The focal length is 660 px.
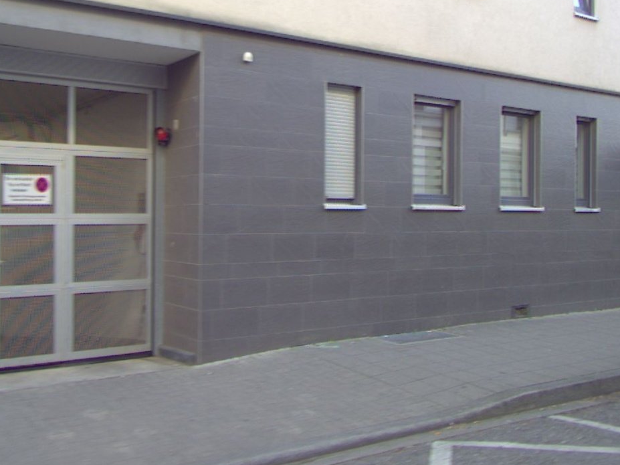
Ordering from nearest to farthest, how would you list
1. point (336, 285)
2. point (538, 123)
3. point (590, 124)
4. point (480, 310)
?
point (336, 285) < point (480, 310) < point (538, 123) < point (590, 124)

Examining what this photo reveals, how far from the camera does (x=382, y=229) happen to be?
8.31 meters

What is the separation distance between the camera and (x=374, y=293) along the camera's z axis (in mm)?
8301

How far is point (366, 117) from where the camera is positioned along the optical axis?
8067 millimetres

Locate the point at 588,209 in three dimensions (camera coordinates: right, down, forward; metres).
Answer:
(4.21, -0.35, 11.14)

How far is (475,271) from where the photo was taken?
9.46 m

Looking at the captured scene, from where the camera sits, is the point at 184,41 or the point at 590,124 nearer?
the point at 184,41

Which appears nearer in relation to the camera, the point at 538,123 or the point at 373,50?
the point at 373,50

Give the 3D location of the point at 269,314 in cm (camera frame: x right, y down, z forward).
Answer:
(-46, 84, 721)

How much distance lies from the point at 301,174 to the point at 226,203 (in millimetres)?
1060

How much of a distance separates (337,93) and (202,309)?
301cm

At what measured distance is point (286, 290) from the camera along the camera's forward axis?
24.2ft

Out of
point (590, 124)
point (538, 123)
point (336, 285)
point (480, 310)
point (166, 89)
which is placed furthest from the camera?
point (590, 124)

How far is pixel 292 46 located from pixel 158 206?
228 centimetres

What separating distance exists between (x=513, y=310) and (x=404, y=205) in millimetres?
2500

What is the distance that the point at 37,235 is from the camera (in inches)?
430

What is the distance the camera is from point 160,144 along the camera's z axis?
279 inches

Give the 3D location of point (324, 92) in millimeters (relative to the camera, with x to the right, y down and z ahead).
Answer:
(154, -1569, 7776)

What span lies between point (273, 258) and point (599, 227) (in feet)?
20.9

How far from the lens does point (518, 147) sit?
1039 cm

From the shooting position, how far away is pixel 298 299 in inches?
296

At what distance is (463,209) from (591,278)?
3.15 meters
